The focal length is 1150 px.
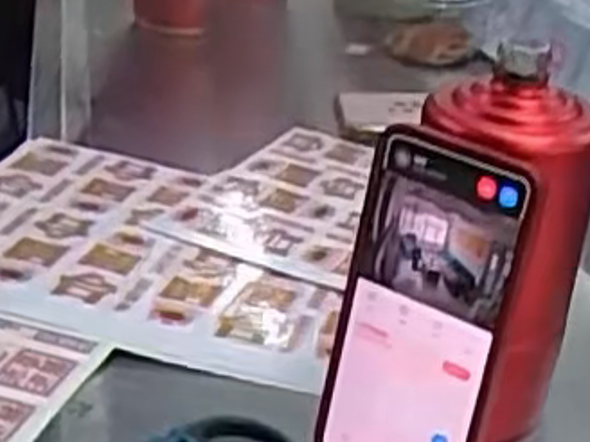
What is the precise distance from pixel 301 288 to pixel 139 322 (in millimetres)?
102

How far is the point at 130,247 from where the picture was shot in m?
0.718

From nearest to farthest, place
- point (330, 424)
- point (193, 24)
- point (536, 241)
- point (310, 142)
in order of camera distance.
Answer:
point (536, 241) < point (330, 424) < point (310, 142) < point (193, 24)

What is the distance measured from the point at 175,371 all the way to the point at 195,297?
2.93 inches

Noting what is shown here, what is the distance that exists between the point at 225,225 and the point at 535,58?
29.7 cm

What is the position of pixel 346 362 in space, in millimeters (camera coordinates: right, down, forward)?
(24, 66, 537)

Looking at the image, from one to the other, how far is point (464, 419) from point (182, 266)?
252 millimetres

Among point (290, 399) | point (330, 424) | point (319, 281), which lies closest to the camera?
point (330, 424)

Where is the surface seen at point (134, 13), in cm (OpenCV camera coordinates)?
(-14.7, -19.2, 109.3)

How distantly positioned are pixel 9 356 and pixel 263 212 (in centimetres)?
21.7

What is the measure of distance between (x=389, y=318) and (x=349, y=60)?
634 mm

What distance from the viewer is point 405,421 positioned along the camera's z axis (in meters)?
0.520

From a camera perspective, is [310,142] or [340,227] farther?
[310,142]

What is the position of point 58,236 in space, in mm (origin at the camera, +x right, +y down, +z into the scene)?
(-141, 9, 721)

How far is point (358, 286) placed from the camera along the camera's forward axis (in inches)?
20.80

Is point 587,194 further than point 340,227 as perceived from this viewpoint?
No

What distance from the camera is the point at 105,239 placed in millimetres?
717

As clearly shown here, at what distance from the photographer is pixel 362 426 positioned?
1.742 ft

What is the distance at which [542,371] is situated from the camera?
1.868ft

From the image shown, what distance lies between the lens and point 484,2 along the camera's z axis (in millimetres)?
1095

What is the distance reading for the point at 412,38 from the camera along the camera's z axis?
1.125 metres

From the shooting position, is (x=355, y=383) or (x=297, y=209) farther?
(x=297, y=209)

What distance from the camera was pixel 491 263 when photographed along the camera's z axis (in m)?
0.482
